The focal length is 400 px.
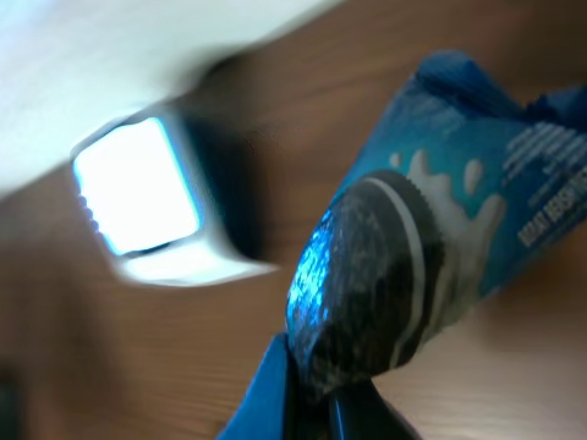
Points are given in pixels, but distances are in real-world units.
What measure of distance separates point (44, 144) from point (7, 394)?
344 mm

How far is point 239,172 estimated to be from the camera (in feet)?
0.998

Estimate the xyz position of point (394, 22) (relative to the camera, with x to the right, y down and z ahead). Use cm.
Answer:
(6.0, -11.7, 23.3)

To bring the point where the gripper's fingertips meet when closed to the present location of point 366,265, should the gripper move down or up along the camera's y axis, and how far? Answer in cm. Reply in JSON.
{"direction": "up", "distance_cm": 2.6}

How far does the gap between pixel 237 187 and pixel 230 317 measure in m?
0.099

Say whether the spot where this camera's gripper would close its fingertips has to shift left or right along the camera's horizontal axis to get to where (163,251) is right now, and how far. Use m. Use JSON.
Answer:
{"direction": "left", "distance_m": 0.084}

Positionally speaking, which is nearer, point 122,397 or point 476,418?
point 476,418

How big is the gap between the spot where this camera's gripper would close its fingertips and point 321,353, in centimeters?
2.6

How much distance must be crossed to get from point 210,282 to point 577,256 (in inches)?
9.56

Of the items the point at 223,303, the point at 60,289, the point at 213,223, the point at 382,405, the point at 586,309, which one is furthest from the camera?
the point at 60,289

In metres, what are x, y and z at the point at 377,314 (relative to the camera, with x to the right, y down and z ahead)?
(0.015, 0.017, 0.070)

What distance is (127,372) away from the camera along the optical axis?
38.3cm

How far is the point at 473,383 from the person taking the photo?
202 mm

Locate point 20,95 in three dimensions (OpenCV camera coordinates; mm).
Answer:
(-215, -98, 313)

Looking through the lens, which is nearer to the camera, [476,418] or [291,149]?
[476,418]

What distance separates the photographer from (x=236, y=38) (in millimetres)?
279

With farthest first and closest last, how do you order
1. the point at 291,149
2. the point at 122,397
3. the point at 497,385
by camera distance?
the point at 122,397, the point at 291,149, the point at 497,385

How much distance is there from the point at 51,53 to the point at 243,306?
21.9 cm

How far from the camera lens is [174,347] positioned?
0.343 metres

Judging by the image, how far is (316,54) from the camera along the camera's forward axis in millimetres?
266

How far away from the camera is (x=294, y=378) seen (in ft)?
0.236

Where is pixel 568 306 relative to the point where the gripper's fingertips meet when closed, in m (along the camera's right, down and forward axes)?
(0.125, 0.005, 0.084)

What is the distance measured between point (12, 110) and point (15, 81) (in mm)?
53

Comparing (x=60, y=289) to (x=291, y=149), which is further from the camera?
(x=60, y=289)

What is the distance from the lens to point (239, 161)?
0.999 feet

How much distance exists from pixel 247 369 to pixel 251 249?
0.088m

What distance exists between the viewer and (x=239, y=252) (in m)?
0.248
